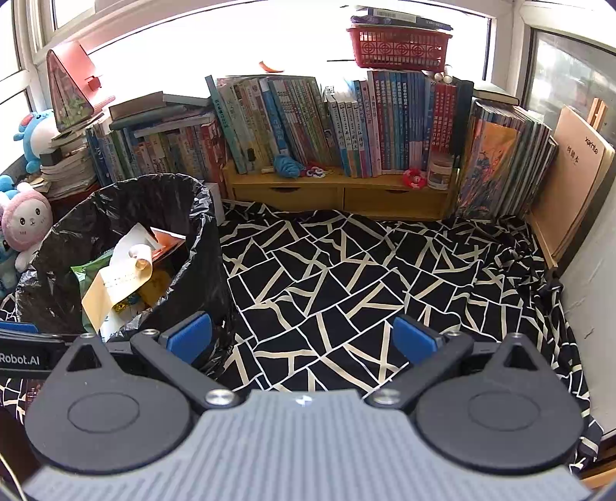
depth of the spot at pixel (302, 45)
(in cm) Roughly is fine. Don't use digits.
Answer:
fifty-eight centimetres
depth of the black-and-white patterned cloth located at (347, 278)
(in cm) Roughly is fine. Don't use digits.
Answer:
fifty centimetres
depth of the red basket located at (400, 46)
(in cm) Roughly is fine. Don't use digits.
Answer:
forty-three centimetres
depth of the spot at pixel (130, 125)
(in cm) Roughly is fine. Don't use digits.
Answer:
fifty-two centimetres
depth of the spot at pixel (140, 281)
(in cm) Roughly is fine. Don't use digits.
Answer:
twenty-four centimetres
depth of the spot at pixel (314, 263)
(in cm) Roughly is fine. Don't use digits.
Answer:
fifty-three centimetres
